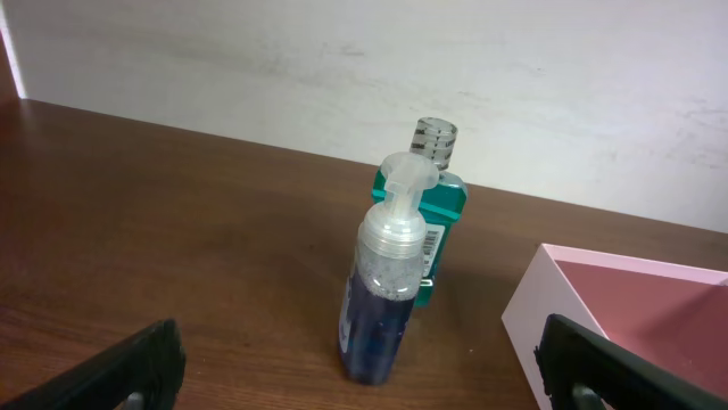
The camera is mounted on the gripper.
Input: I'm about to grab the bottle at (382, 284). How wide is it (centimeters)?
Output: 4.5
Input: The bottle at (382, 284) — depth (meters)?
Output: 0.230
